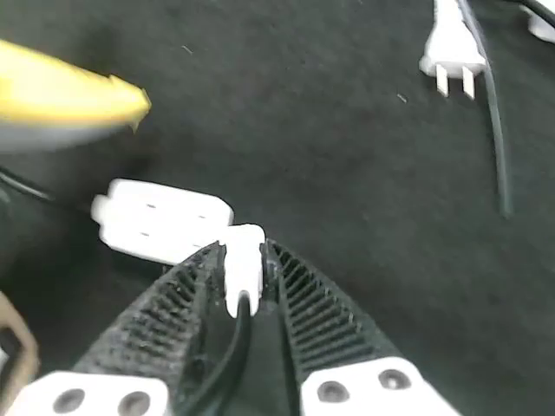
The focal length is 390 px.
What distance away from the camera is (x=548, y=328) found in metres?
0.184

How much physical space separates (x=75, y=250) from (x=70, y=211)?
0.062ft

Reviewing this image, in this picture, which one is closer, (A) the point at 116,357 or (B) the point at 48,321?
(A) the point at 116,357

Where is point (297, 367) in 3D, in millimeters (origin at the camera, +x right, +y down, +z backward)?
(5, 35, -83)

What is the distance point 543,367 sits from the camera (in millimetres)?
182

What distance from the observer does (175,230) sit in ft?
0.602

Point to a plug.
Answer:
(244, 242)

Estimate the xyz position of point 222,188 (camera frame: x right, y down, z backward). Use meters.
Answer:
(-0.024, -0.006, -0.190)

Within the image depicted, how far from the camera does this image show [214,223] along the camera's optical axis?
0.605 feet

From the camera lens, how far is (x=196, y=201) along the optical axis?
0.612ft

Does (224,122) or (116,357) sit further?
(224,122)

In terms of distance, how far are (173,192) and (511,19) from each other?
193mm

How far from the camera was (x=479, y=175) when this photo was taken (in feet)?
0.632

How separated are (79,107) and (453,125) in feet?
0.548

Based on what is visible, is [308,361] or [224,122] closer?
[308,361]

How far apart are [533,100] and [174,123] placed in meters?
0.180

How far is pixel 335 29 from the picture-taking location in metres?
0.201

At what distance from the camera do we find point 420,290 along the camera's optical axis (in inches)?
7.30
